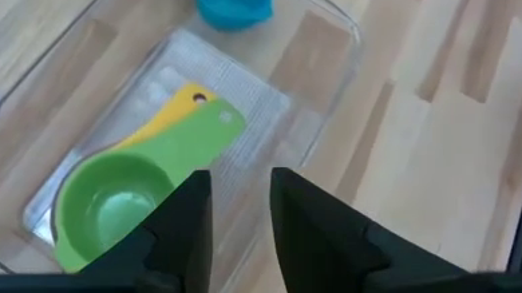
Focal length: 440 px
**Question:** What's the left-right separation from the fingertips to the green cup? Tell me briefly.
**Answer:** It's 6.3 centimeters left.

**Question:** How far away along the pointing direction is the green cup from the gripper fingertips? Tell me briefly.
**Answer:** I'd say 16.6 centimeters.

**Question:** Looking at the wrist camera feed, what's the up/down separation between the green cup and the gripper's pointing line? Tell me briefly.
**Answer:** That's 10.1 centimeters down, gripper frame.

